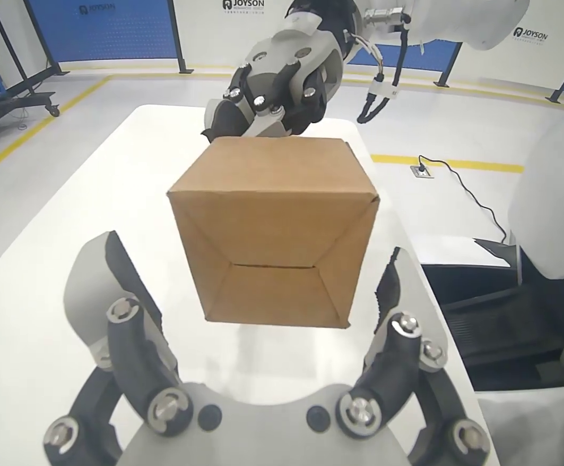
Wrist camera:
**depth from camera for pixel x=451, y=340**
300 mm

**What distance separates pixel x=513, y=89 from the camera?**
2921 mm

**From the camera's point of view, which is nearer: pixel x=240, y=231 or pixel x=195, y=85?**
pixel x=240, y=231

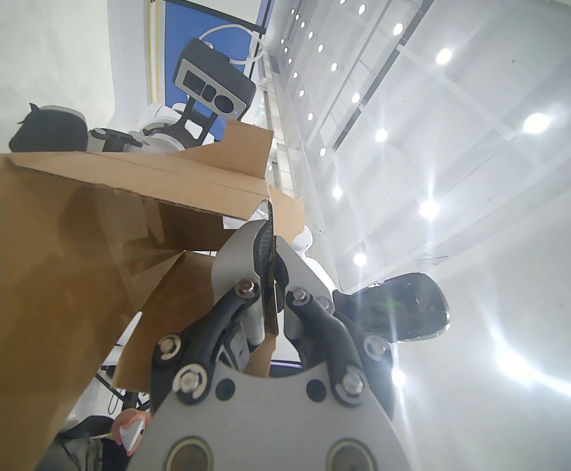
**depth from camera for pixel x=287, y=278**
98 mm

**What distance separates pixel x=467, y=331 from the camera?**
3407 mm

**From the camera's point of view, which is nearer: pixel x=356, y=48 or pixel x=428, y=449?**
pixel x=428, y=449

